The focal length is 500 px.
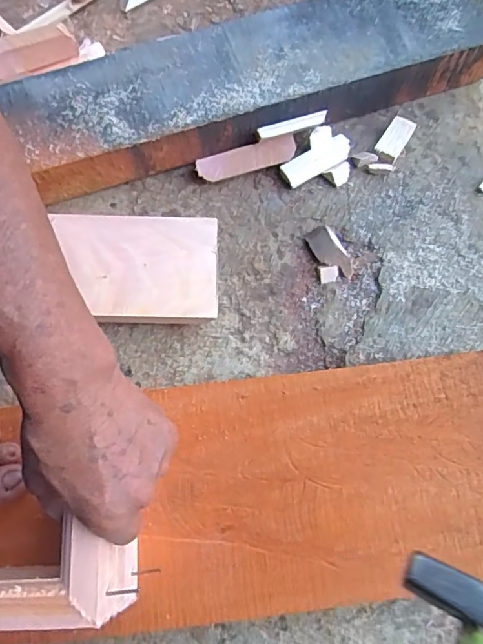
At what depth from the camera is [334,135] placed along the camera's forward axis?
55.7cm

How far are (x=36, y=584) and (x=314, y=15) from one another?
59.3cm

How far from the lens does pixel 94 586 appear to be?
309 mm

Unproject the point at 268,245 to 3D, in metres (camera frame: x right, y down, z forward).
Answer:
(0.029, -0.082, 0.535)

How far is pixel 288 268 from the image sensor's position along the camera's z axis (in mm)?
529

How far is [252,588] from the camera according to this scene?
0.405 meters

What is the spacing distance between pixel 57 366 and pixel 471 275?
420mm

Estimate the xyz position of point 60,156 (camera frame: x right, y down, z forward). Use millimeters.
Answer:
(-183, -168, 504)

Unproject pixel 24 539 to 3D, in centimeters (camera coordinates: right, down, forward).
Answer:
(-18.3, 18.3, 41.9)

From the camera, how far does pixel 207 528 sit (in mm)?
420

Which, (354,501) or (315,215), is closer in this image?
(354,501)

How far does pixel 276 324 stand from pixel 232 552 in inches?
8.52

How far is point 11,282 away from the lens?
0.875 feet

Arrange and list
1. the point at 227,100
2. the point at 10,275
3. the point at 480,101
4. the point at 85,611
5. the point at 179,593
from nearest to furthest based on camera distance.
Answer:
the point at 10,275 < the point at 85,611 < the point at 179,593 < the point at 227,100 < the point at 480,101

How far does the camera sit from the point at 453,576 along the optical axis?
0.845ft

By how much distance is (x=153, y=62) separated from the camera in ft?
1.753

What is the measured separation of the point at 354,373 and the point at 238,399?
0.109 metres

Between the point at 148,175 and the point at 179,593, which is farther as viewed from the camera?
the point at 148,175

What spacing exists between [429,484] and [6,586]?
33.0 centimetres

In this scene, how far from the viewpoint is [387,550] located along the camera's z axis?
411 mm

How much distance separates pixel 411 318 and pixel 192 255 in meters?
0.230

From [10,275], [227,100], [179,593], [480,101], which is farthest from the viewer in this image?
[480,101]

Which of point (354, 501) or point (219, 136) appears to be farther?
point (219, 136)
